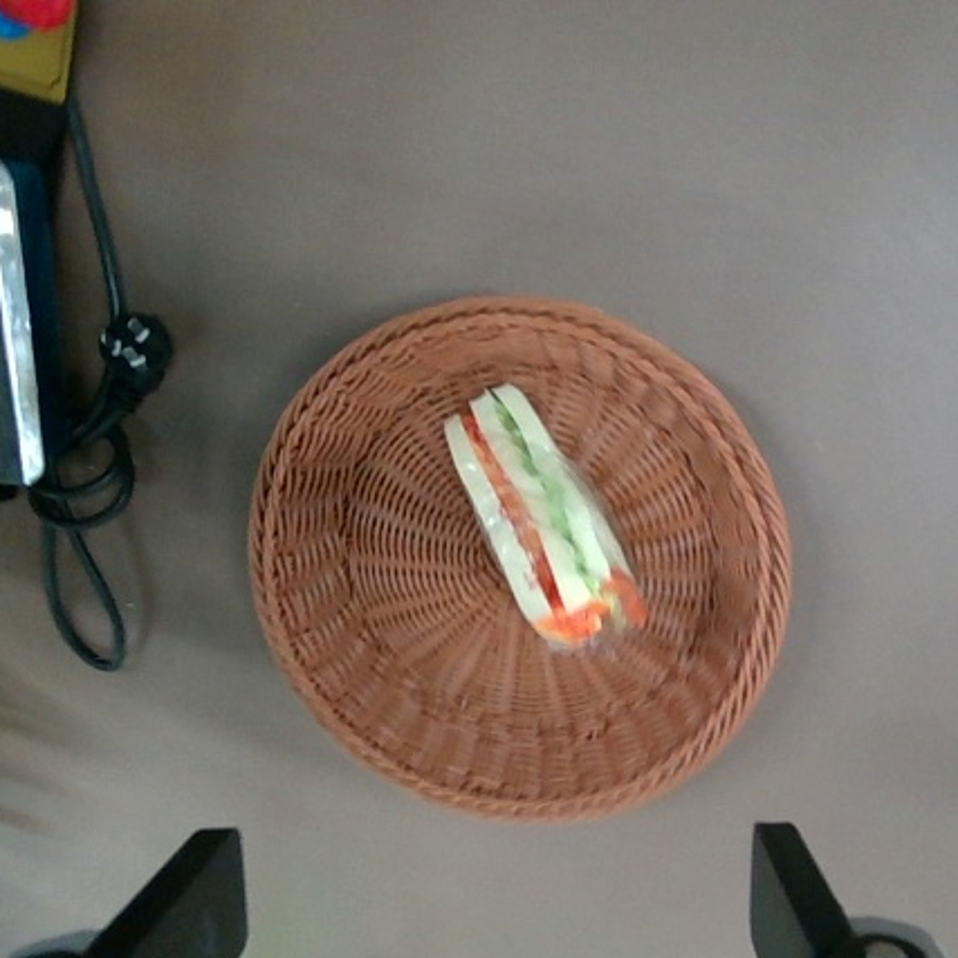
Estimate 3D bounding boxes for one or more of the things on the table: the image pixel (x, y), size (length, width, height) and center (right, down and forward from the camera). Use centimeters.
black power cable: [135, 348], [30.6, 8.1, 3.2], [-21.5, -4.5, 54.7] cm

